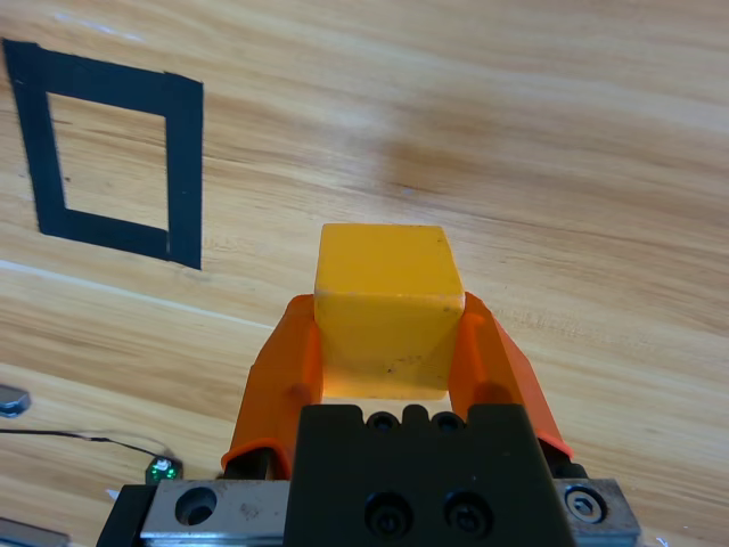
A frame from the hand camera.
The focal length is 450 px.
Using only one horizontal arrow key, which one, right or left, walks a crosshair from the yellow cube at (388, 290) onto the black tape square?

left

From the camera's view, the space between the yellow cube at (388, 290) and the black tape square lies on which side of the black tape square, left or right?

right

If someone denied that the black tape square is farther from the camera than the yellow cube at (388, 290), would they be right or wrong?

wrong

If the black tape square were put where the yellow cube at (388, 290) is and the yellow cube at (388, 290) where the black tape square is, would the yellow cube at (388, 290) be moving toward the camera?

no

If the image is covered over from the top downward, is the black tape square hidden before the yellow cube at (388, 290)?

yes

